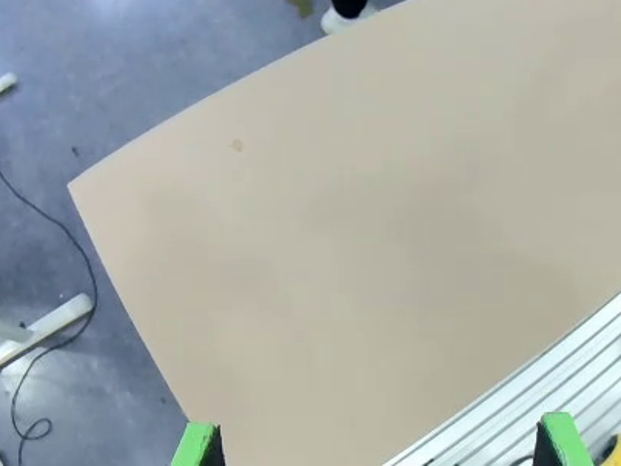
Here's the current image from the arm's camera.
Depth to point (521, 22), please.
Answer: 90.5 centimeters
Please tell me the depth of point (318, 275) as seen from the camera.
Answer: 76.8 centimeters
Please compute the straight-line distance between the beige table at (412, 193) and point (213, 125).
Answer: 32.1 centimeters
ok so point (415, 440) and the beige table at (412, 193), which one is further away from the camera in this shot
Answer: the beige table at (412, 193)
